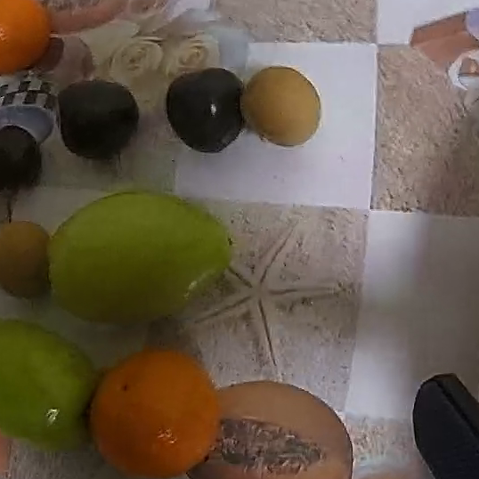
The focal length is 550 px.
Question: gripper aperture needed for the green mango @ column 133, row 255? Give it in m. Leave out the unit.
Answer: 0.037

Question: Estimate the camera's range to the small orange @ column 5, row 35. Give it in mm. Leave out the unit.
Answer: 206

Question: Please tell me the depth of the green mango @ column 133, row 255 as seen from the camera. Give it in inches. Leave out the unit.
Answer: 5.9

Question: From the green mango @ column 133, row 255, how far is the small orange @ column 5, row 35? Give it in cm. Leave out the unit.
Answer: 11.8

